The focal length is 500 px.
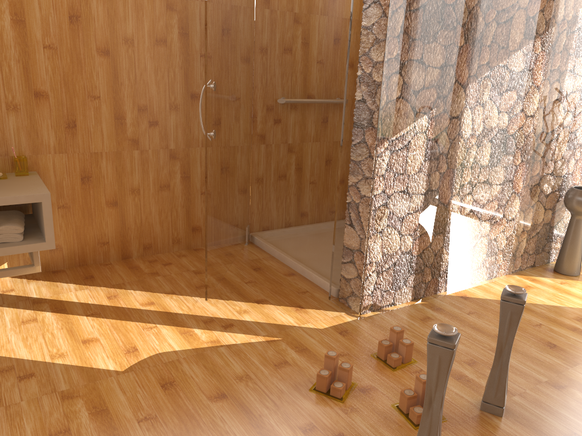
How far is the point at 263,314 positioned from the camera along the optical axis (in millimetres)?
2450

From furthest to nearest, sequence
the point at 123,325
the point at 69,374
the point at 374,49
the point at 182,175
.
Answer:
the point at 182,175, the point at 123,325, the point at 374,49, the point at 69,374

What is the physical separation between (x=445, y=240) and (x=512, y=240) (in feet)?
1.96

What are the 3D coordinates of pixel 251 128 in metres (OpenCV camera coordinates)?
(-0.25, -0.57, 3.21)

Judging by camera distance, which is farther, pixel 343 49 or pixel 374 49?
pixel 343 49

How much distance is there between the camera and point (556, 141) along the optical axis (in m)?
2.94

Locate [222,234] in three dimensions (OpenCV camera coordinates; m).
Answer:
(-0.37, 0.09, 2.70)

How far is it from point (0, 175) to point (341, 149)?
167 cm

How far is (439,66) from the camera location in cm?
228

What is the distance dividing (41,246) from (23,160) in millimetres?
514

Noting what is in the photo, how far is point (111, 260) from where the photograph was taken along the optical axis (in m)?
3.00

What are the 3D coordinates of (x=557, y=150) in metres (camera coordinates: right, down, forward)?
(1.57, -0.40, 2.97)

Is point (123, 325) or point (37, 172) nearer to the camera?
point (123, 325)

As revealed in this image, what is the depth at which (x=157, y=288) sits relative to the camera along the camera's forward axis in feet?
8.79

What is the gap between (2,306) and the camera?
94.5 inches

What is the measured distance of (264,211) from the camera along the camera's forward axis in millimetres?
3483

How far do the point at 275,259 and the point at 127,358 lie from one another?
129 cm

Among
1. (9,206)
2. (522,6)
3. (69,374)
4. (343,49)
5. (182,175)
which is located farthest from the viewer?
(343,49)

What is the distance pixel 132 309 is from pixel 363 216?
120 centimetres

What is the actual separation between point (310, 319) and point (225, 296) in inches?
19.1

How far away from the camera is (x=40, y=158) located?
2.64 metres

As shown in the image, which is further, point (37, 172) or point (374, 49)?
point (37, 172)

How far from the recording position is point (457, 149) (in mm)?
2492
